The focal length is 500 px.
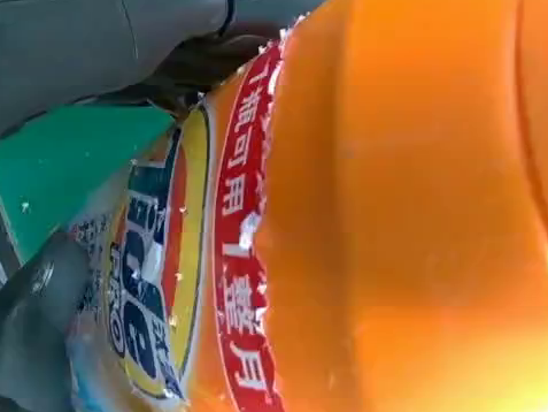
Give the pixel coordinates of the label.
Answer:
(193, 288)

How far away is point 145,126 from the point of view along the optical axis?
11.54 inches

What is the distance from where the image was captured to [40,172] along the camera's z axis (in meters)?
0.26

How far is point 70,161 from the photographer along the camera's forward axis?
0.27 metres

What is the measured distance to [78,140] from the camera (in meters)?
0.27

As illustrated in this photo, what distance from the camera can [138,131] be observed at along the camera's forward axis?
29.2 cm

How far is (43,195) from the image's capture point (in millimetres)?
266
